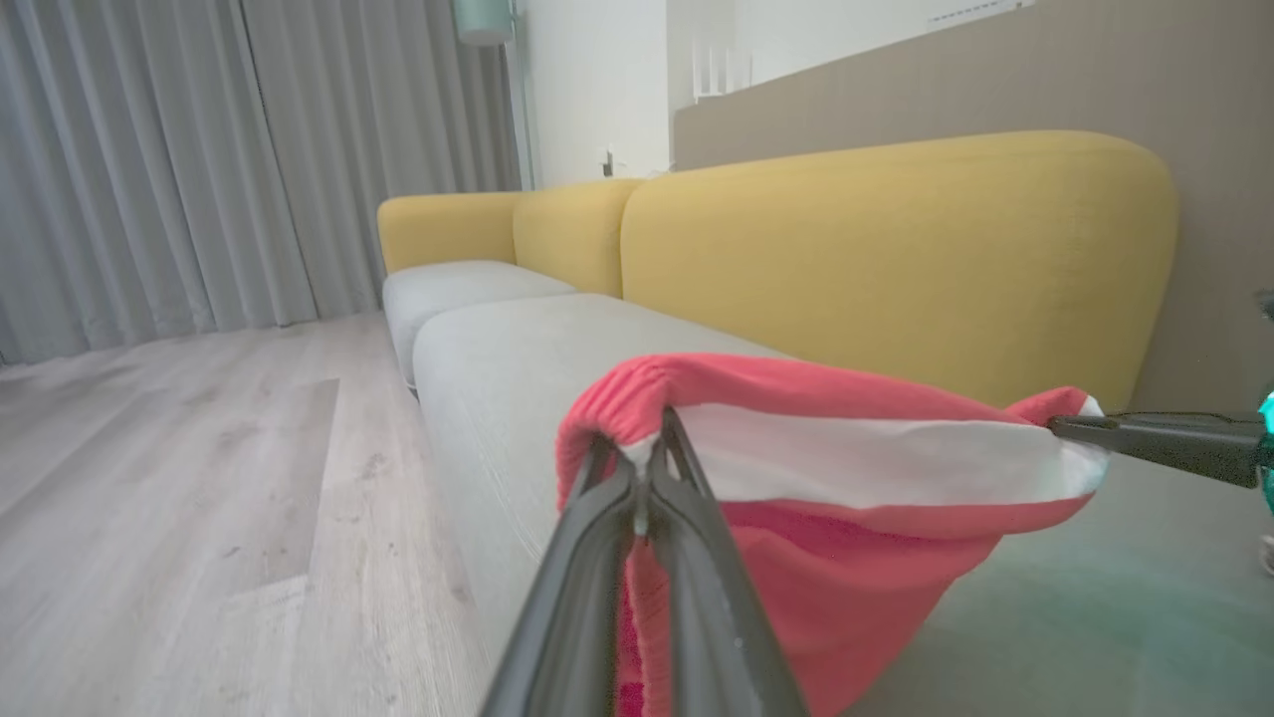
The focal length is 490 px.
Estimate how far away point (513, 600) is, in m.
0.405
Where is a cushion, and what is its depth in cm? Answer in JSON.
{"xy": [515, 355], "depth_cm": 80.9}
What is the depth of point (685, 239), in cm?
113.3
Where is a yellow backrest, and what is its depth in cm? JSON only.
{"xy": [949, 262], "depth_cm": 61.0}
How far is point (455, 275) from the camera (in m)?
1.789
